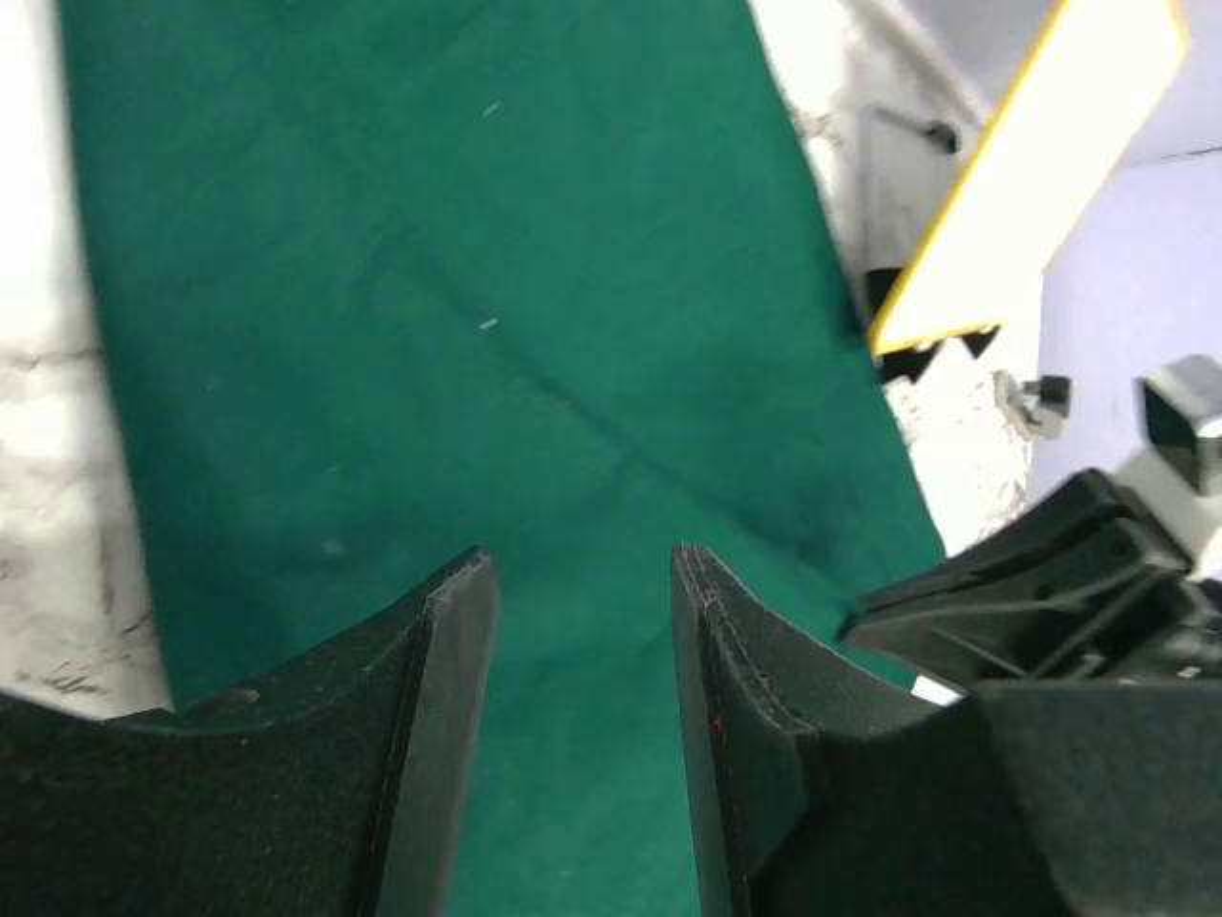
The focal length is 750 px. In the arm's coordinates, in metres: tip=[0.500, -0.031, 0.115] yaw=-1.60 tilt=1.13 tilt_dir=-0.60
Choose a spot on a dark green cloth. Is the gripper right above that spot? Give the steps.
Dark green cloth: at (461, 272)
Going straight down, the gripper lands at: (384, 538)
Error right in the picture ≈ 0.026 m
Error up in the picture ≈ 0.074 m
Picture right, in the arm's axes = (cos(yaw), sin(yaw)) = (cos(-1.60), sin(-1.60)) = (-0.029, -1.000)
Picture up, in the arm's axes = (-sin(yaw), cos(yaw)) = (1.000, -0.029)
Move = error right · picture right + error up · picture up = 0.026 · (-0.029, -1.000) + 0.074 · (1.000, -0.029) = (0.073, -0.028) m
Target = tip + move = (0.500, -0.031) + (0.073, -0.028) = (0.573, -0.059) m
Distance to move = √(0.073² + (-0.028)²) = 0.078 m
Lined up (within 0.02 m)? 0.078 ≥ 0.02, so no
